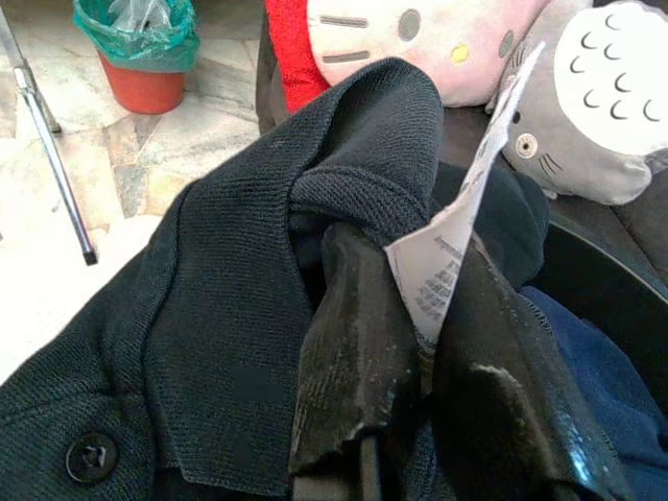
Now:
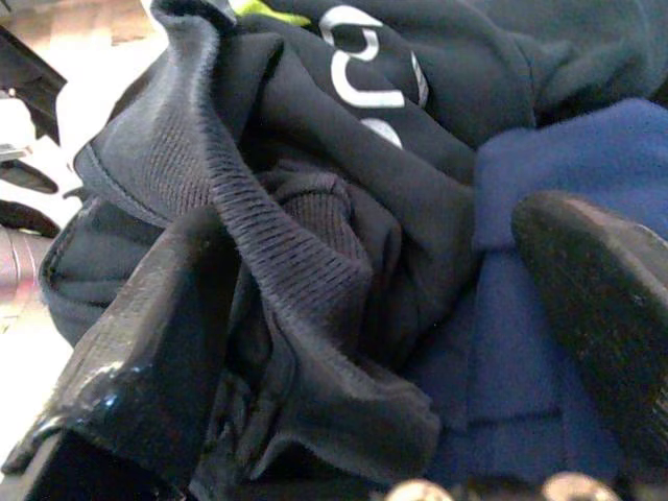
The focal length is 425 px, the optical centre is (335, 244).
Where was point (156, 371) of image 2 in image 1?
on the gripper
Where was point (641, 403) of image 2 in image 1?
on the gripper
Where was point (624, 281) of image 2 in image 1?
on the gripper
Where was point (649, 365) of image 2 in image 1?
on the gripper
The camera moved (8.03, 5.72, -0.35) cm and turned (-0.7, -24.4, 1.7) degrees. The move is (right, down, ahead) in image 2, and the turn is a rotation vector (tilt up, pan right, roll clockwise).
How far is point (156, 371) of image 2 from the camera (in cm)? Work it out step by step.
Match in image 1: it moves with the camera, so can't triangulate
Depth ≈ 5.8 cm
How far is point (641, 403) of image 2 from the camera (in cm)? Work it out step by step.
Match in image 1: it moves with the camera, so can't triangulate
Depth ≈ 6.5 cm
